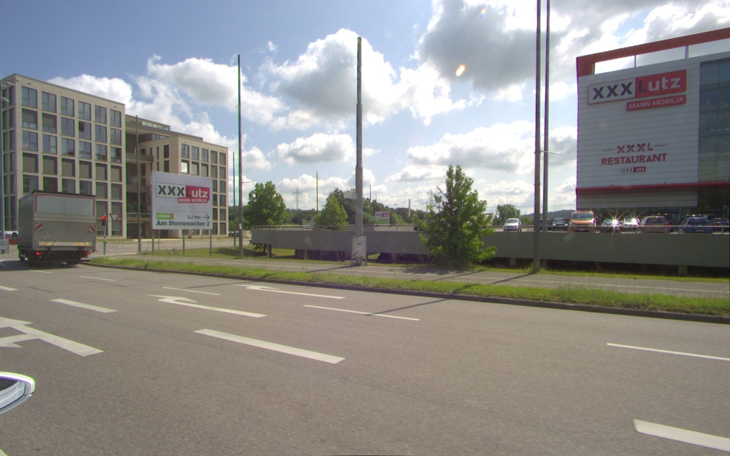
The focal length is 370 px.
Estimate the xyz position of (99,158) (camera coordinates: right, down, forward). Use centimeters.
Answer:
(-5171, -1435, 7266)

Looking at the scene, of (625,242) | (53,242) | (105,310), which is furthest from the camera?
(53,242)

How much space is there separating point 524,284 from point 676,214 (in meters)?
63.1

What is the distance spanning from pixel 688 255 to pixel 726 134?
56403mm

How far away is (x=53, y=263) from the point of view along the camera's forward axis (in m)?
21.3

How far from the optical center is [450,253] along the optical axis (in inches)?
619

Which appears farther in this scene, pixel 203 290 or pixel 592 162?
pixel 592 162

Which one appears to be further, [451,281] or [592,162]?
[592,162]

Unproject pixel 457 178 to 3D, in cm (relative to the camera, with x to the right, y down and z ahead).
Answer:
(389, -229, 1582)

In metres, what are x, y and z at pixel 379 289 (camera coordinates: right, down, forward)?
(0.40, 1.49, 10.66)

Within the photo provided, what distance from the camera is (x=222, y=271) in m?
14.9

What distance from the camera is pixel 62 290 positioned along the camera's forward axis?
10.8 meters

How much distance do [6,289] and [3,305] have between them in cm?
356

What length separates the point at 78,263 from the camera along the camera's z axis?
2169cm

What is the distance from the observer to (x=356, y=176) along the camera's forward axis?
1658 cm

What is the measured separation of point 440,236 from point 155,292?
35.1ft

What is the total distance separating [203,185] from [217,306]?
2578cm

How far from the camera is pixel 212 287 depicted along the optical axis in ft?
38.5

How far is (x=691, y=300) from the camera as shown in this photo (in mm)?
7806

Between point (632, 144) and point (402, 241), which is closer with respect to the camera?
point (402, 241)

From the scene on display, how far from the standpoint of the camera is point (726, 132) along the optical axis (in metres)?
53.7

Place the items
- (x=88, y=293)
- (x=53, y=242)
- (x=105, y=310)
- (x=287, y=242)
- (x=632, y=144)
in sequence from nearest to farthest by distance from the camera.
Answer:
(x=105, y=310) < (x=88, y=293) < (x=53, y=242) < (x=287, y=242) < (x=632, y=144)

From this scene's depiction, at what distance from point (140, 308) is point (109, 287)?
4.62m
